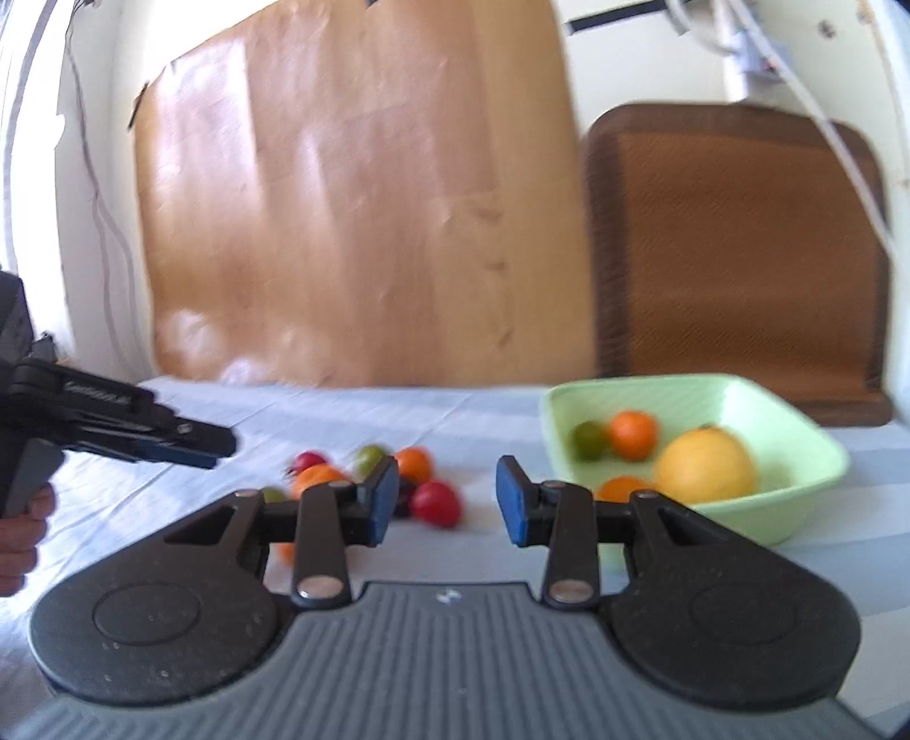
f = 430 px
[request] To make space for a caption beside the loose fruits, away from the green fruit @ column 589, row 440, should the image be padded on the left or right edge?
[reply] Left
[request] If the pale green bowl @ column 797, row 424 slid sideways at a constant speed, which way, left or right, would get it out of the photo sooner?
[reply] Right
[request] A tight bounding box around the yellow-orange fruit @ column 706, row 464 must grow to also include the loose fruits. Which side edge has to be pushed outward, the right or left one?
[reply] Left
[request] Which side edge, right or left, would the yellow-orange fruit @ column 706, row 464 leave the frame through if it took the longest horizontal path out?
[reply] Left
